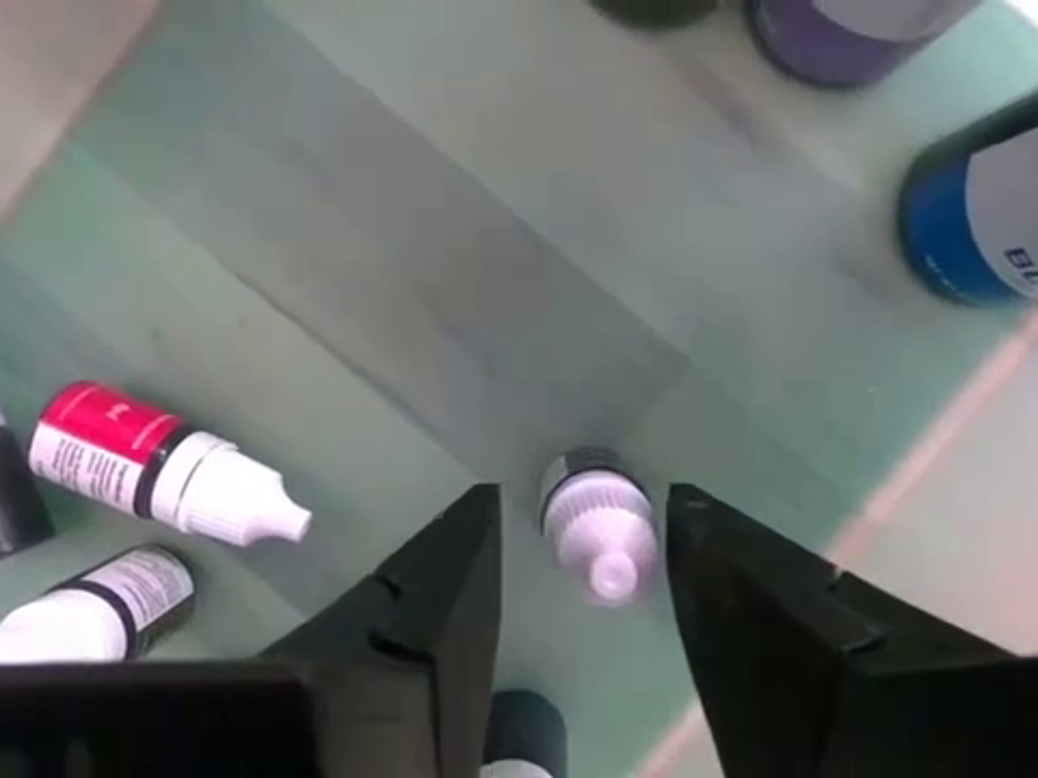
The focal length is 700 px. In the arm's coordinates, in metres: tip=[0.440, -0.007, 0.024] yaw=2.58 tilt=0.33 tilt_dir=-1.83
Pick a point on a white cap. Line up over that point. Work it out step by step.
White cap: pixel (602, 530)
Going straight down, the gripper lands at: (588, 511)
Gap right in the picture: about 0.001 m
Gap up in the picture: about 0.000 m
Picture right, in the arm's axes = (cos(yaw), sin(yaw)) = (cos(2.58), sin(2.58)) = (-0.846, 0.533)
Picture up, in the arm's axes = (-sin(yaw), cos(yaw)) = (-0.533, -0.846)
Move = gap right * picture right + gap up * picture up = 0.001 * (-0.846, 0.533) + 0.000 * (-0.533, -0.846) = (-0.001, 0.001) m
Target = tip + move = (0.440, -0.007) + (-0.001, 0.001) = (0.439, -0.006) m
Length of the move = sqrt((-0.001)^2 + 0.001^2) = 0.001 m
Lined up already (within 0.02 m)? 0.001 < 0.02, so yes
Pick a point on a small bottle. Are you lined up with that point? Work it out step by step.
Small bottle: pixel (115, 450)
Going straight down, the gripper lands at: (588, 511)
Gap right in the picture: about -0.082 m
Gap up in the picture: about 0.008 m
Picture right, in the arm's axes = (cos(yaw), sin(yaw)) = (cos(2.58), sin(2.58)) = (-0.846, 0.533)
Picture up, in the arm's axes = (-sin(yaw), cos(yaw)) = (-0.533, -0.846)
Move = gap right * picture right + gap up * picture up = -0.082 * (-0.846, 0.533) + 0.008 * (-0.533, -0.846) = (0.065, -0.050) m
Target = tip + move = (0.440, -0.007) + (0.065, -0.050) = (0.505, -0.057) m
Length of the move = sqrt(0.065^2 + (-0.050)^2) = 0.082 m
Lined up (within 0.02 m)? 0.082 >= 0.02, so no
